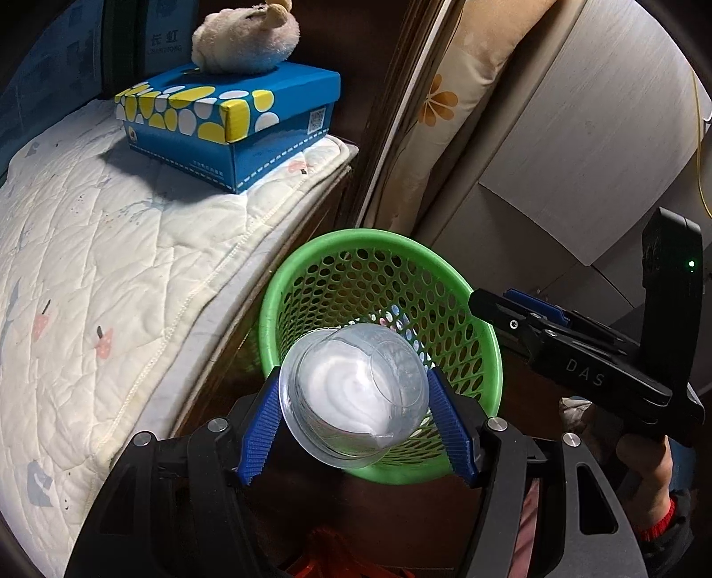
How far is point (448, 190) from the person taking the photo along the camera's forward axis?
2.319 feet

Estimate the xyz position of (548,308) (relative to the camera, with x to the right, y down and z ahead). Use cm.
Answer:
(14.7, 0.4, 17.1)

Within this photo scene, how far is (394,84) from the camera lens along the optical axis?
0.783ft

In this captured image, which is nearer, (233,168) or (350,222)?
(233,168)

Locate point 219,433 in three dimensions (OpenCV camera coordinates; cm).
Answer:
(-4.2, 4.0, 7.0)

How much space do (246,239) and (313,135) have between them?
159 mm

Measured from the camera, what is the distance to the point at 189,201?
195mm

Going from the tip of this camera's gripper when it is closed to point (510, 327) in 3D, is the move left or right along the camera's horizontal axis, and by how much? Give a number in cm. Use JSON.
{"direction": "right", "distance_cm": 9.1}

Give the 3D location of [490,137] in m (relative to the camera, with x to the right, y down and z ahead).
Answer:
(0.297, -0.363, 0.467)

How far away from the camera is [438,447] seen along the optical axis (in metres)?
0.250

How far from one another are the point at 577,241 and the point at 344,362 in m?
0.651

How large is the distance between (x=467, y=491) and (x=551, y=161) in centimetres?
92.1

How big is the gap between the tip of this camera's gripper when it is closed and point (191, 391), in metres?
0.108

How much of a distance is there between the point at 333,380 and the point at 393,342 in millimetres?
32

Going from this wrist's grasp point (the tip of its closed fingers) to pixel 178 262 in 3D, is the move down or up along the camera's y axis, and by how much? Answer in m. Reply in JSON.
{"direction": "up", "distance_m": 0.064}

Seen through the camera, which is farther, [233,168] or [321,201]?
[321,201]

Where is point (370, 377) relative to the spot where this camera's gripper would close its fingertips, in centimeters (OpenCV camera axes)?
(0.6, -0.5, -2.3)

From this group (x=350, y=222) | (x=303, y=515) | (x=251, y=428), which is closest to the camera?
(x=251, y=428)

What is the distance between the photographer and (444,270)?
33.3 cm

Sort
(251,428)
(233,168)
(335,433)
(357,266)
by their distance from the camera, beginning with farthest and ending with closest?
1. (357,266)
2. (233,168)
3. (335,433)
4. (251,428)

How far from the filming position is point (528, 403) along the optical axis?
2.818 feet

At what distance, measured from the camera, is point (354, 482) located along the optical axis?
0.619 metres

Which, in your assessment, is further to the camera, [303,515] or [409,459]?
[303,515]

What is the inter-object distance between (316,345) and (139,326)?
125 millimetres

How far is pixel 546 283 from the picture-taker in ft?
2.043

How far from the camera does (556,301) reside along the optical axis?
64.8cm

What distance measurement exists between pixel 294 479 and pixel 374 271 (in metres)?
0.570
